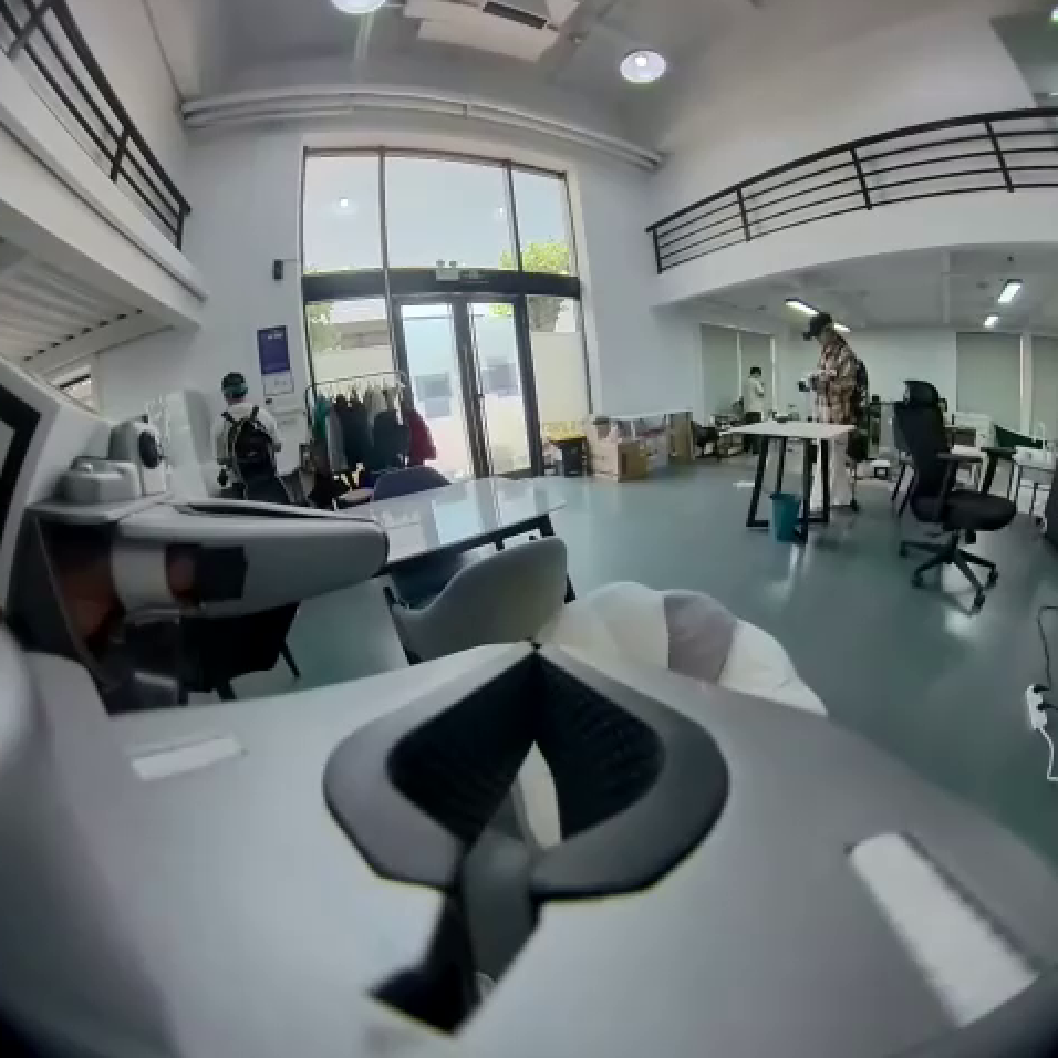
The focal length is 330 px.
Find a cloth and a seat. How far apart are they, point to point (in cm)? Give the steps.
Cloth: pixel (835, 379), depth ≈ 186.9 cm
Seat: pixel (505, 596), depth ≈ 63.1 cm
Offset in the image plane ≈ 235.4 cm
Depth offset = 186.9 - 63.1 = 123.8 cm
Total distance = sqrt(offset in the image plane^2 + depth offset^2) = sqrt(235.4^2 + 123.8^2) = 266.0 cm
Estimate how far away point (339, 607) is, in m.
1.687
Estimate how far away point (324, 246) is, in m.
2.574
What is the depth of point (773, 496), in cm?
192.6
